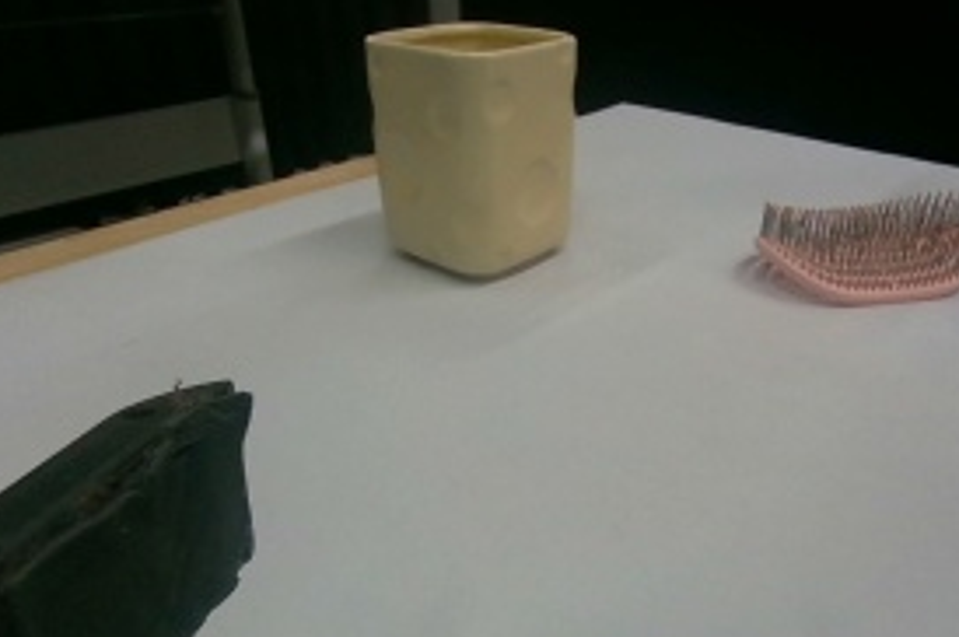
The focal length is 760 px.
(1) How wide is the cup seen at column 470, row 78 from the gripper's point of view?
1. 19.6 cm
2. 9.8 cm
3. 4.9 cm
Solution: 2
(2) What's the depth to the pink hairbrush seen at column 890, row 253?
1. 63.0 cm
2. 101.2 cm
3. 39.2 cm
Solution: 3
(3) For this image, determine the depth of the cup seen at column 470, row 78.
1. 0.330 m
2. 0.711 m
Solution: 1
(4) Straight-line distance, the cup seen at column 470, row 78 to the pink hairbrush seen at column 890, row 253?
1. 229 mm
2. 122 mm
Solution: 1
